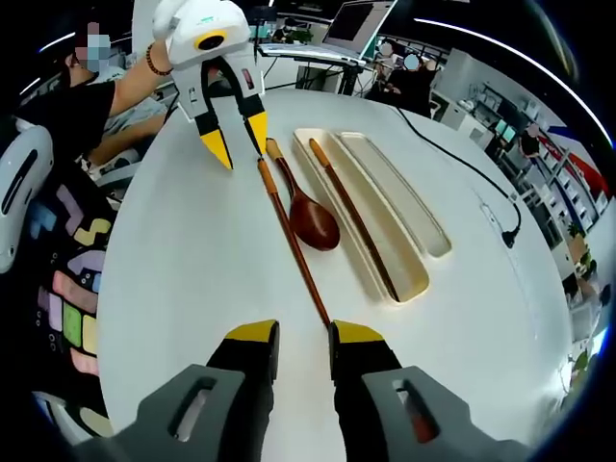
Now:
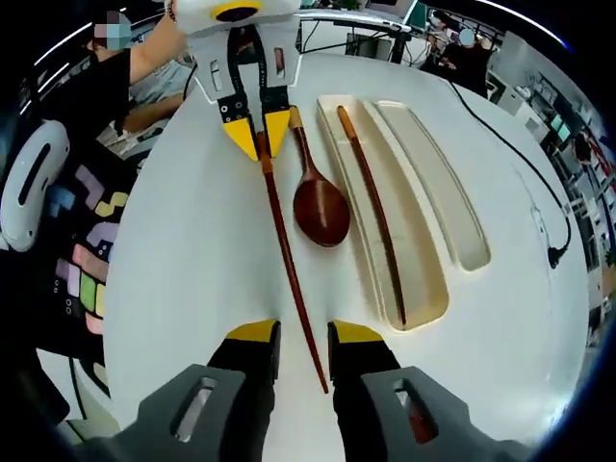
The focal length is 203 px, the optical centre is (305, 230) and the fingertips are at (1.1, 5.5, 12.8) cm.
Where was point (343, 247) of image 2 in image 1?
[336, 253]
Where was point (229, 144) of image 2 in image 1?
[207, 159]
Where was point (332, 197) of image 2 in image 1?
[323, 213]
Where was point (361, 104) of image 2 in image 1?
[329, 136]
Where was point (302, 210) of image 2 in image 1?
[298, 225]
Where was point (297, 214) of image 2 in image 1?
[295, 228]
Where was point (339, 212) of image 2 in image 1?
[331, 224]
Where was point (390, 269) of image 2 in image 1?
[376, 264]
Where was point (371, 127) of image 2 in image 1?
[339, 155]
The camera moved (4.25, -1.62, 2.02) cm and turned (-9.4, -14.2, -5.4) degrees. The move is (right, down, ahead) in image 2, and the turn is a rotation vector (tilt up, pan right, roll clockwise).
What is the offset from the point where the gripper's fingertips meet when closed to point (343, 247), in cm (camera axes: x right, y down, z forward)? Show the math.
Match in image 1: (336, 253)
Lens distortion: small
Corrected for the turn = (336, 253) rotated by (9.4, 14.2, 5.4) degrees = (389, 225)
Shift in x = 389 - 343 = 46 px
Pixels from centre = 389 - 305 = 84 px
Depth = (focal length * move right - pixels from centre * move ahead) / shift = (203 * 4.25 - 84 * 2.02) / 46 = (862.75 - 169.68) / 46 = 693.07 / 46 = 15.1 cm
Right of the camera = (x - centre x) * depth / focal length = (343 - 305) * 15.1 / 203 = 2.8 cm
Down from the camera = (y - centre y) * depth / focal length = (247 - 230) * 15.1 / 203 = 1.3 cm
Offset = (right, down, depth) - fingertips = (2.8, 1.3, 15.1) - (1.1, 5.5, 12.8) = (1.7, -4.2, 2.3) cm
Between the fingers? no
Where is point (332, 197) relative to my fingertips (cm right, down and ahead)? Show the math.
Match in image 1: (323, 213)
Lens distortion: small
Corrected for the turn = (323, 213) rotated by (9.4, 14.2, 5.4) degrees = (381, 181)
Shift in x = 381 - 332 = 49 px
Pixels from centre = 381 - 305 = 76 px
Depth = (focal length * move right - pixels from centre * move ahead) / shift = (203 * 4.25 - 76 * 2.02) / 49 = (862.75 - 153.52) / 49 = 709.23 / 49 = 14.5 cm
Right of the camera = (x - centre x) * depth / focal length = (332 - 305) * 14.5 / 203 = 1.9 cm
Down from the camera = (y - centre y) * depth / focal length = (197 - 230) * 14.5 / 203 = -2.4 cm
Offset = (right, down, depth) - fingertips = (1.9, -2.4, 14.5) - (1.1, 5.5, 12.8) = (0.8, -7.9, 1.7) cm
Between the fingers? no
